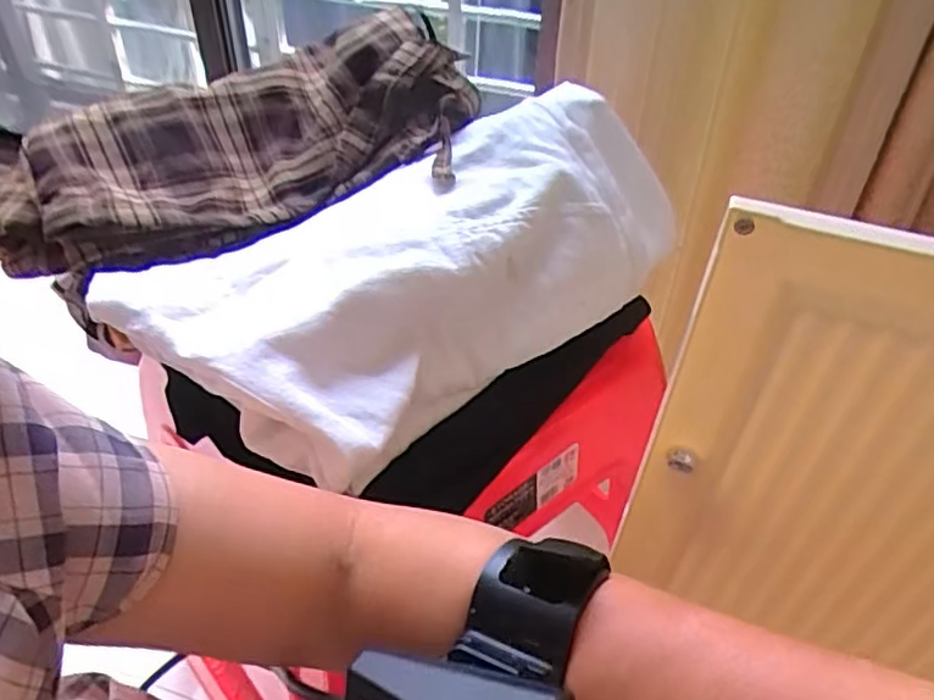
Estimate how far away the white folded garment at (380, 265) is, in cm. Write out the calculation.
Opposite edges: (136, 350), (635, 143)
True size ≈ 28.7 cm
Apparent size = √((635 − 136)² + (350 − 143)²) = 540 px
Focal length ≈ 730 px
Distance from the camera = focal length × true size / apparent size = 730 × 28.7 / 540 = 38.8 cm
